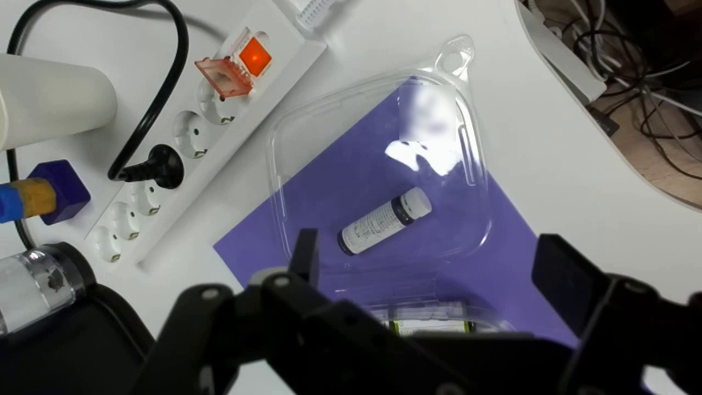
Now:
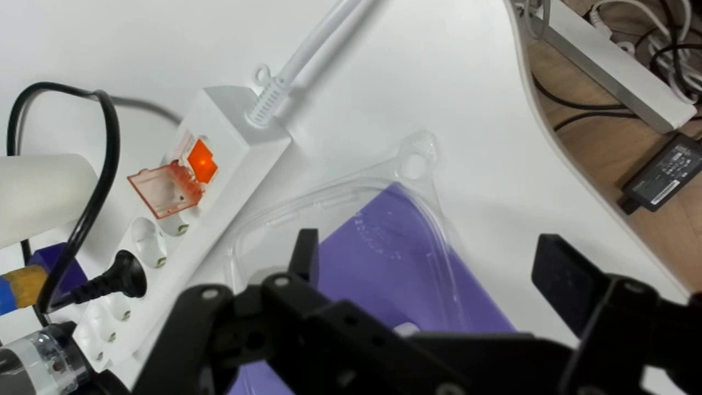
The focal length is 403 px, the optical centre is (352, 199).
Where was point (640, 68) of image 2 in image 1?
[566, 49]
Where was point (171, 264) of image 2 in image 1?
[212, 151]
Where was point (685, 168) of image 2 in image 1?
hidden
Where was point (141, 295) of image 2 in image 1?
[176, 186]
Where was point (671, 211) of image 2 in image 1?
hidden
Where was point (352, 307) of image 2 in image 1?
on the gripper
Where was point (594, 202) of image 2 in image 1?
[556, 84]
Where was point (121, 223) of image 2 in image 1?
hidden
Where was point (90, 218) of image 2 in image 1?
[170, 89]
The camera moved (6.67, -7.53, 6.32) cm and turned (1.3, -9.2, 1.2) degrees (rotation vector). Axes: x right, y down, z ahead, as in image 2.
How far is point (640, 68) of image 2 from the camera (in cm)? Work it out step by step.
Same point in image 1: (566, 49)
Lens distortion: small
With the camera's turn undone = (566, 49) rotated by (-1.3, 9.2, -1.2) degrees = (651, 38)
Disparity in y = 38 - 68 = -30 px
Pixels from centre = 38 - 199 = -161 px
Depth = (focal length * move down - pixels from centre * move ahead) / disparity = (403 * (-7.53) - (-161) * 6.32) / (-30) = (-3034.59 - (-1017.52)) / (-30) = -2017.07 / (-30) = 67.2 cm
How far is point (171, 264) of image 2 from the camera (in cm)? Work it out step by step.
Same point in image 1: (212, 151)
Lens distortion: small
With the camera's turn undone = (212, 151) rotated by (-1.3, 9.2, -1.2) degrees = (281, 164)
Disparity in x = 281 - 171 = 110 px
Pixels from centre = 281 - 352 = -71 px
Depth = (focal length * move right - pixels from centre * move ahead) / disparity = (403 * 6.67 - (-71) * 6.32) / 110 = (2688.01 - (-448.72)) / 110 = 3136.73 / 110 = 28.5 cm
